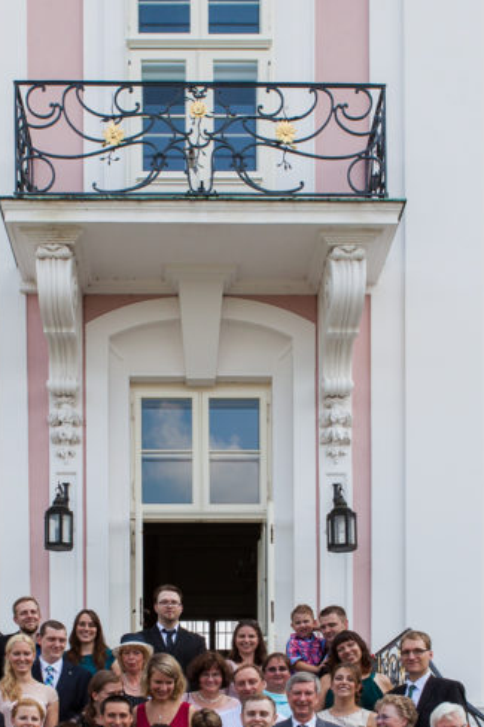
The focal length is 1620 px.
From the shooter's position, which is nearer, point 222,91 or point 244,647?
point 244,647

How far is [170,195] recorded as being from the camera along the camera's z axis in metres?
11.0

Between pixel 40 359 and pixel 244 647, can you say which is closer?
pixel 244 647

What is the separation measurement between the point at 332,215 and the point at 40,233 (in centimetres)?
201

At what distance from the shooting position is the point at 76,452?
12053mm

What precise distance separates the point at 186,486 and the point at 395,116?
323 centimetres

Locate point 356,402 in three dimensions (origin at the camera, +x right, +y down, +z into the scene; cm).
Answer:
(87, 30, 1222)

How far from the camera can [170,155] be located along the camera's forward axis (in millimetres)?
12111

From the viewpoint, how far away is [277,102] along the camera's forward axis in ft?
40.0

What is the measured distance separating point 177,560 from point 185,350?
494 centimetres

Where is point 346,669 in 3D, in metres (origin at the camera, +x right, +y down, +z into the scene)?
(0.56, 1.63, 8.62)

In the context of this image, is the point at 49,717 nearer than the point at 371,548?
Yes

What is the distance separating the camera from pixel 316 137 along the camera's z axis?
1213cm

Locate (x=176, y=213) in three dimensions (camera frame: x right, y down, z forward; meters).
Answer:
(-0.45, -1.02, 11.08)

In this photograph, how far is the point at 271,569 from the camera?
1226cm

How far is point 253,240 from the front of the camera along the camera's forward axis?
11.5 meters

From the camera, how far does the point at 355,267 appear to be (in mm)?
11389

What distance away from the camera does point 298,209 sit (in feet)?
36.5

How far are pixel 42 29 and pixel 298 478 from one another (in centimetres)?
395

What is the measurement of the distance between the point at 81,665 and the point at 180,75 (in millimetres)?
4937

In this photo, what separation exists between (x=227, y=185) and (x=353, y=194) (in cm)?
112
